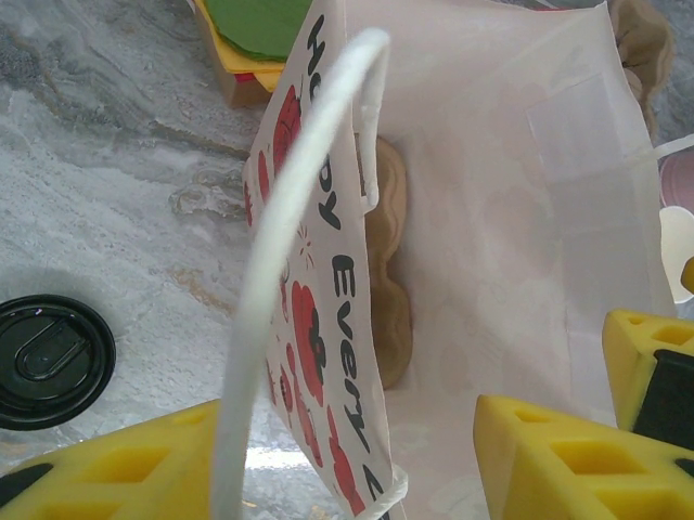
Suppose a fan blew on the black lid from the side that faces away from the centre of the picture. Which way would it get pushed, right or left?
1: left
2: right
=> 2
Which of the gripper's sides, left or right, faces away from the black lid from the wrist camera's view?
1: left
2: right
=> 2
